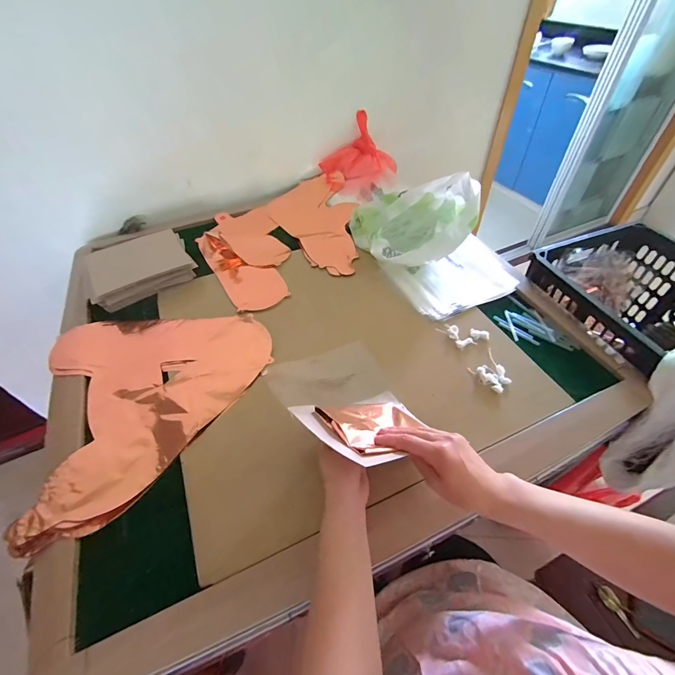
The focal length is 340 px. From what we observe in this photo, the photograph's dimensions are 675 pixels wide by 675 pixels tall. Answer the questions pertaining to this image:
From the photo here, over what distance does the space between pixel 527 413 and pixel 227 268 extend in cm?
71.2

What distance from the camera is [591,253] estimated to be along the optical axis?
809 mm

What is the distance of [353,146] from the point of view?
1023mm

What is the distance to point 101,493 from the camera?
478 mm

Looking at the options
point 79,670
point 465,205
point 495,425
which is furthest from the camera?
point 465,205

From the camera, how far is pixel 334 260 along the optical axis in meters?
0.799

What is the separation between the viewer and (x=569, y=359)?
0.622 meters

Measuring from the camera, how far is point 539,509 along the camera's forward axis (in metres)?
0.348

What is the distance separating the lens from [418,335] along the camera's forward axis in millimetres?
649

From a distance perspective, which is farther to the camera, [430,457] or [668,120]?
[668,120]

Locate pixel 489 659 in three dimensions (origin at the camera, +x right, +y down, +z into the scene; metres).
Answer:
(0.146, 0.310, 0.332)

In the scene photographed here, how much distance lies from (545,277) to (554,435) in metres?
0.322

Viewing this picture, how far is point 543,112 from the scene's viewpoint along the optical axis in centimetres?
211.8

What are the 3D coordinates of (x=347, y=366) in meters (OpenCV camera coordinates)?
(0.018, 0.052, 0.627)

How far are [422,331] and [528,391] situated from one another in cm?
20.2

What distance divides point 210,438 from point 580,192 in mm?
2394

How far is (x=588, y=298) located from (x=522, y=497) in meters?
0.466

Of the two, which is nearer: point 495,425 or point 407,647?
point 407,647

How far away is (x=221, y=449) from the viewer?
1.694 feet

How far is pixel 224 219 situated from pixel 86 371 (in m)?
0.517

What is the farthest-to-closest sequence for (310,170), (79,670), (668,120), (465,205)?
1. (668,120)
2. (310,170)
3. (465,205)
4. (79,670)

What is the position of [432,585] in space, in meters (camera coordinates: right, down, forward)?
(0.150, 0.391, 0.543)

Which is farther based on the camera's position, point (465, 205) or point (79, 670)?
point (465, 205)
